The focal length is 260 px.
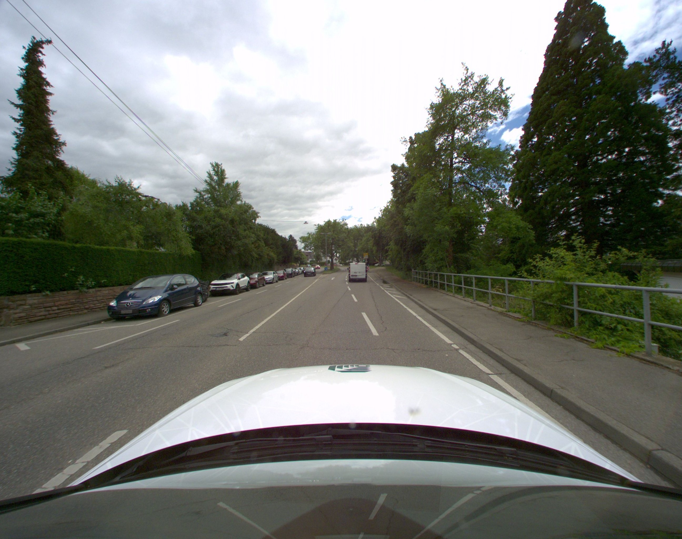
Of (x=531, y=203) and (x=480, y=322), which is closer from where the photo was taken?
(x=480, y=322)

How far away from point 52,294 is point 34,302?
633 mm

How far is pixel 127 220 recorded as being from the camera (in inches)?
627

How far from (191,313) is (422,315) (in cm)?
850

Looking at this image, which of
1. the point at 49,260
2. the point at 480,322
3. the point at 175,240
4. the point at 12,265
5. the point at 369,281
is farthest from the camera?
the point at 369,281

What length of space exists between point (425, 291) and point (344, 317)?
25.2ft

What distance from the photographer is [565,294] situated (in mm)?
5364

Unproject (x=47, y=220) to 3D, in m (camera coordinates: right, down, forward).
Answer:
(-11.60, -1.83, 9.93)

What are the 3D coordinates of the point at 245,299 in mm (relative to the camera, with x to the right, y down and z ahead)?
(-5440, 1689, 13867)

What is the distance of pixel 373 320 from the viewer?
751 cm

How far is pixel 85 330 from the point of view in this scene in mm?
7641

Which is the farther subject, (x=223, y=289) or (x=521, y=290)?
(x=223, y=289)

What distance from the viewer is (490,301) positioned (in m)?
9.73

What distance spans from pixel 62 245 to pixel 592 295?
1601 centimetres

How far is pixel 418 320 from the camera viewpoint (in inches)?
286

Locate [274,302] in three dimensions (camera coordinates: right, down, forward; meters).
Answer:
(-3.42, 1.59, 12.13)

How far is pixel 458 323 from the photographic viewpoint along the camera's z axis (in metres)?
6.42

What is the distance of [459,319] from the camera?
678 cm

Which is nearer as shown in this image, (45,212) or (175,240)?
(45,212)

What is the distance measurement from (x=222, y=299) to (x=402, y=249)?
16170 millimetres

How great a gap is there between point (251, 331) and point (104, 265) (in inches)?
385

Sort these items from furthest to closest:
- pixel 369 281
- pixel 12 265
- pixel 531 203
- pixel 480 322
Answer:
1. pixel 531 203
2. pixel 369 281
3. pixel 12 265
4. pixel 480 322

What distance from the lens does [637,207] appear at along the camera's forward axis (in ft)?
65.9
